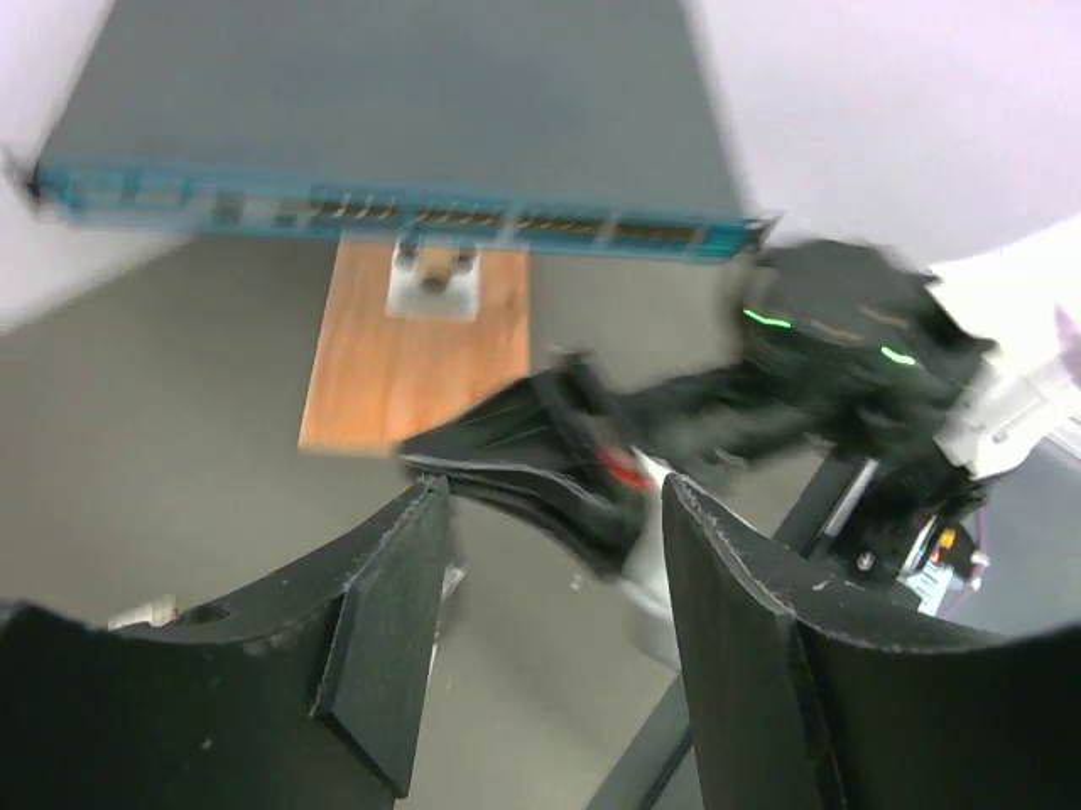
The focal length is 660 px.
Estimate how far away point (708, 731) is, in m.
0.101
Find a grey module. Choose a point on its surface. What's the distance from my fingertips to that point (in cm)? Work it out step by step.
Where the fingertips would meet: pixel (553, 491), depth ≈ 14.9 cm
Grey module: pixel (537, 100), depth ≈ 48.0 cm
Forward = object depth - fingertip depth = 48.0 - 14.9 = 33.1 cm
Right of the fingertips ≈ -0.9 cm
Down from the fingertips ≈ -24.3 cm
Distance = sqrt(forward^2 + right^2 + down^2) = sqrt(33.1^2 + (-0.9)^2 + (-24.3)^2) = 41.1 cm
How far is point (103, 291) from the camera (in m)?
0.684
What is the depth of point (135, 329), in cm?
66.7
